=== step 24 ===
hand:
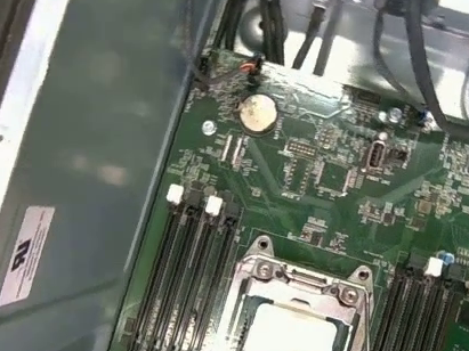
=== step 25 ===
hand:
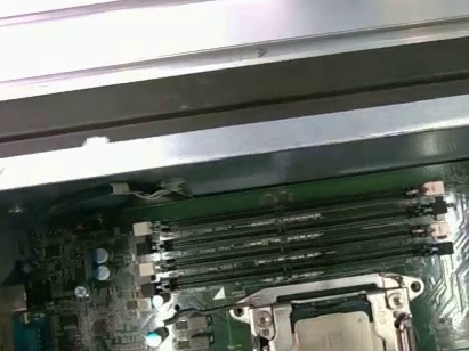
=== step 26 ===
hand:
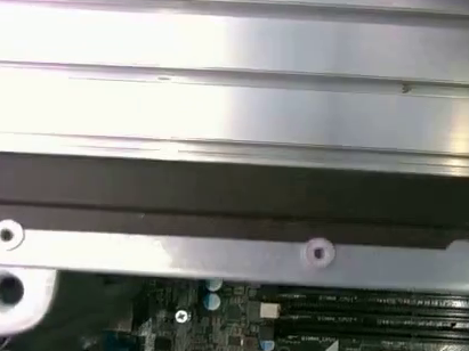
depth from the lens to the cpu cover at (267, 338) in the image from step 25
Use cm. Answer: around 22.9 cm
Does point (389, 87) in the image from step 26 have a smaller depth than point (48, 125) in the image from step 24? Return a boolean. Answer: false
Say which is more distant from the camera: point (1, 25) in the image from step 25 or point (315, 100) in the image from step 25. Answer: point (1, 25) in the image from step 25
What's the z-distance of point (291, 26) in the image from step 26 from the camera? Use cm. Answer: around 25.6 cm
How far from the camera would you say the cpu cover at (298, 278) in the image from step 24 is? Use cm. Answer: around 23.1 cm
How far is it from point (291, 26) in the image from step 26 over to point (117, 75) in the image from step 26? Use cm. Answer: around 10.0 cm
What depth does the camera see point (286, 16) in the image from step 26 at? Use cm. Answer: around 25.7 cm
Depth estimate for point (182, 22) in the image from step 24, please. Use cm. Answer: around 21.8 cm
